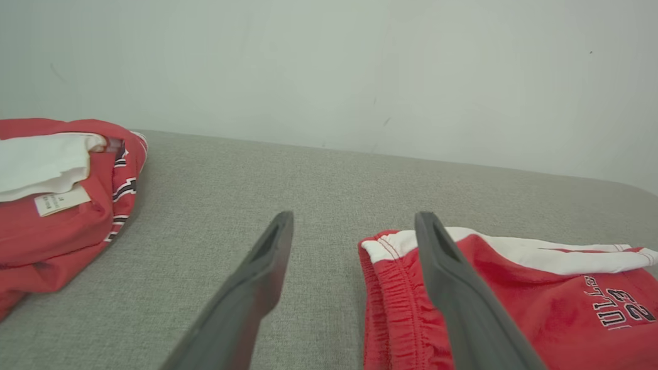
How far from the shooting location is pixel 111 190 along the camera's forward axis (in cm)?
24.3

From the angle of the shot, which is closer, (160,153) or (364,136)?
(160,153)

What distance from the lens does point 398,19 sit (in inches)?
20.11

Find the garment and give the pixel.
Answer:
(627,323)

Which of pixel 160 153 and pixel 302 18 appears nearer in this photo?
pixel 160 153

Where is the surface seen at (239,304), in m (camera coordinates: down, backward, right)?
(0.027, -0.072, -0.020)

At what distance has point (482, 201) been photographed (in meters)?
0.352

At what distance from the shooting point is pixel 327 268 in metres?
0.235

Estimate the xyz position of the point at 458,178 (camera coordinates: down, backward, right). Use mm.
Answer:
(-10, -408, 175)

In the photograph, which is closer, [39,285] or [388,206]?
[39,285]

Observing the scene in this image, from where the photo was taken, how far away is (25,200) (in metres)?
0.224

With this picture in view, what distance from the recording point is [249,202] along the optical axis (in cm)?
29.3

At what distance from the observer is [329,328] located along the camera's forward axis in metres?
0.195

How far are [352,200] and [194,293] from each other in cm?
16.7

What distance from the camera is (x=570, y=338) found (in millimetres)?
193

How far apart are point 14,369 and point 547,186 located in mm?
564

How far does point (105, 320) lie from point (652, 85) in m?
0.973

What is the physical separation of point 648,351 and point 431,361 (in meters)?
0.163
